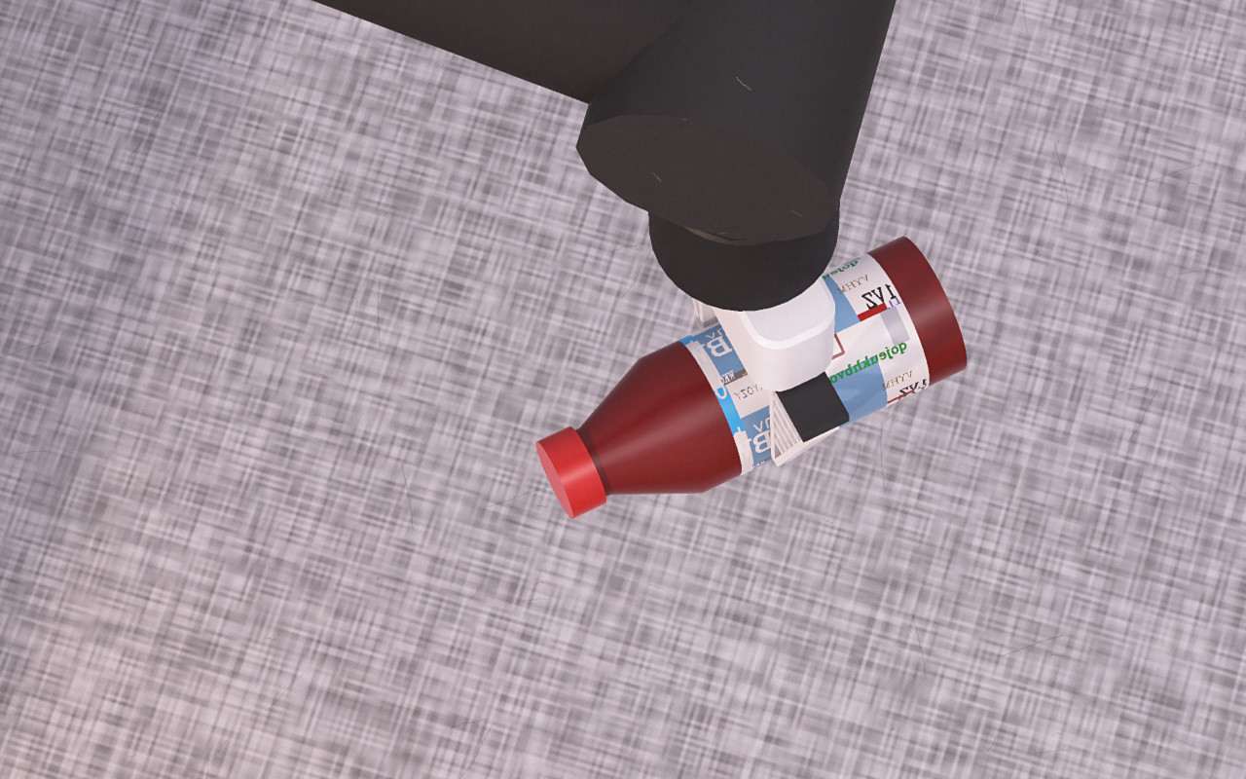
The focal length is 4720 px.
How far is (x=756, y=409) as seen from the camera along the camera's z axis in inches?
64.41

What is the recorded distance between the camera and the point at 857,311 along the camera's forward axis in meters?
1.644

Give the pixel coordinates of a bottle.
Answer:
[724, 417]

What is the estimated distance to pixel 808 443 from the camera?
1.568 metres

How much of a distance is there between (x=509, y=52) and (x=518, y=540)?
1.134 m

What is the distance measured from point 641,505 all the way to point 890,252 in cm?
86.7

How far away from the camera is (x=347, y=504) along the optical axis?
2.515 m

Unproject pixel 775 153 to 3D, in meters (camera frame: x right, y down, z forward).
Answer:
(0.044, -0.069, 1.370)

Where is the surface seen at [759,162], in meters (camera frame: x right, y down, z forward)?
(0.040, -0.066, 1.378)

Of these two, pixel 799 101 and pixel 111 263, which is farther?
pixel 111 263

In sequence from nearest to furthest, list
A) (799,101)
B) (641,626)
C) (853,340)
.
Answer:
(799,101) → (853,340) → (641,626)

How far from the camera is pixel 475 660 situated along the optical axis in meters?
2.483

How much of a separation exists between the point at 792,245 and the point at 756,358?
0.206 feet

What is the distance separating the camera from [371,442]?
99.53 inches

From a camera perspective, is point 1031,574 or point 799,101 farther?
point 1031,574

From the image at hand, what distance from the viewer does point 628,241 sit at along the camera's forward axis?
2570 millimetres

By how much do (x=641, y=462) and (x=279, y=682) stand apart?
34.32 inches

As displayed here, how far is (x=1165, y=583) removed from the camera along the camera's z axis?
8.187 ft
